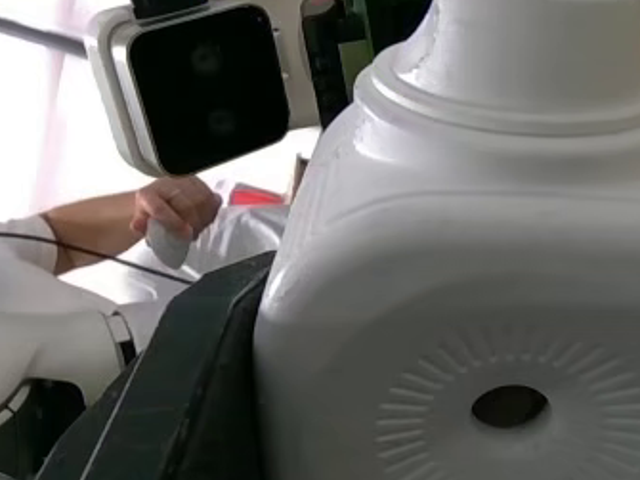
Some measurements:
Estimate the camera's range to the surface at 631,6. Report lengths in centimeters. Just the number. 6.7
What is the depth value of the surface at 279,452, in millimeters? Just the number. 83
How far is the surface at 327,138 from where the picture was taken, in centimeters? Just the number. 9.4
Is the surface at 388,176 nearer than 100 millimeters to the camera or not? Yes
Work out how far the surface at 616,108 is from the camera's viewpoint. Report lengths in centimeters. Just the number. 7.0
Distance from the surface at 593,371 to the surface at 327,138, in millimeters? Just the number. 42
